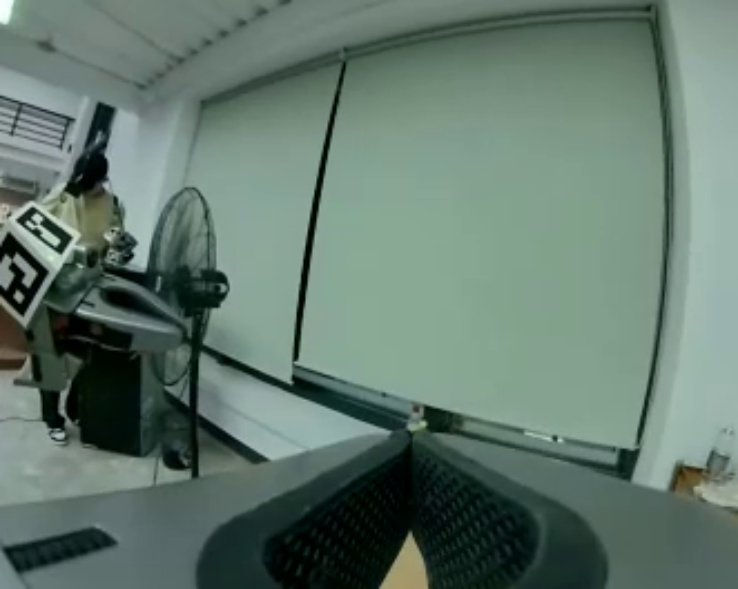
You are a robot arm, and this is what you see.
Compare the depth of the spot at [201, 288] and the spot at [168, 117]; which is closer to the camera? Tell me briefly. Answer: The spot at [201, 288] is closer to the camera.
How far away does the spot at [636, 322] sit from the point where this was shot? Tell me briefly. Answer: Somewhere near 1.03 meters.
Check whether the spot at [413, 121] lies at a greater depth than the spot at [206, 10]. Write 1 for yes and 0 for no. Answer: 0
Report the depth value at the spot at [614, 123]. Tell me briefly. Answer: About 1.06 meters.
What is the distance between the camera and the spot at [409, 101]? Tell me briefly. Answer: Depth: 1.59 meters.
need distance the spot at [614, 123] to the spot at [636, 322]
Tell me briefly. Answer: Best guess: 0.83 meters.
